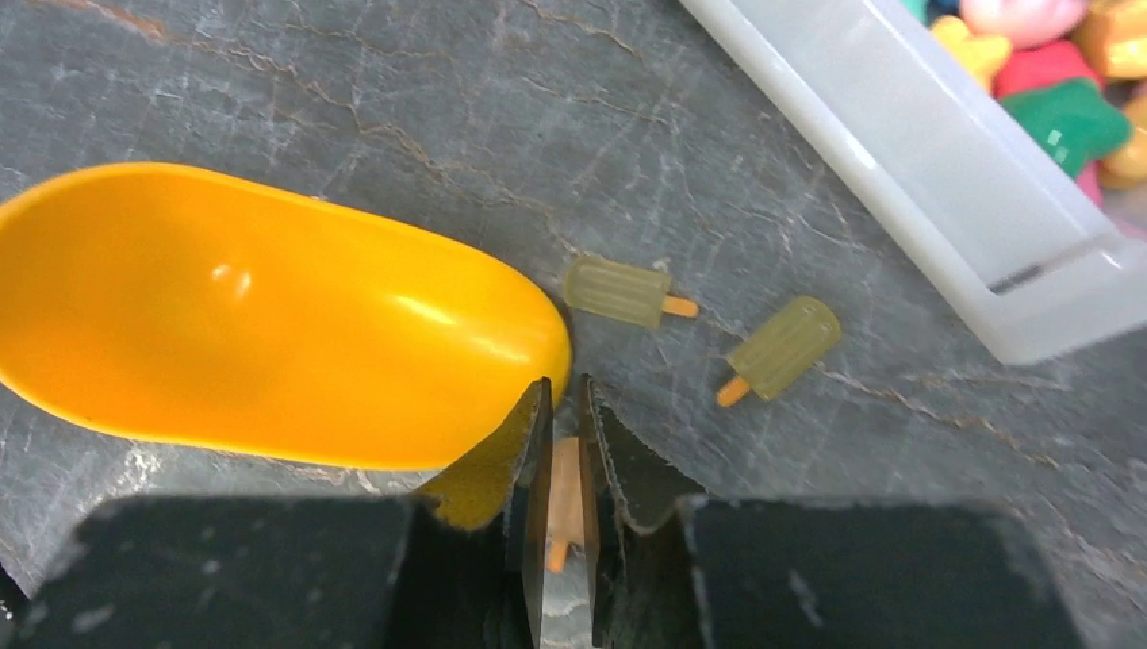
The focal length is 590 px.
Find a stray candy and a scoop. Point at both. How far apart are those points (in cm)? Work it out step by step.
Stray candy: at (798, 334), depth ≈ 14.4 cm
Scoop: at (245, 318), depth ≈ 14.3 cm
Difference across the image ≈ 13.6 cm
Depth difference = 14.4 - 14.3 = 0.1 cm
Distance = √(difference across the image² + depth difference²) = √(13.6² + 0.1²) = 13.6 cm
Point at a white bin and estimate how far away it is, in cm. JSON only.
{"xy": [1025, 256], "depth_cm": 10.6}
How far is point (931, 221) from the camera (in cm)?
11.4
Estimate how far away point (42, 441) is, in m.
0.19
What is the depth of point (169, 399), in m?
0.13
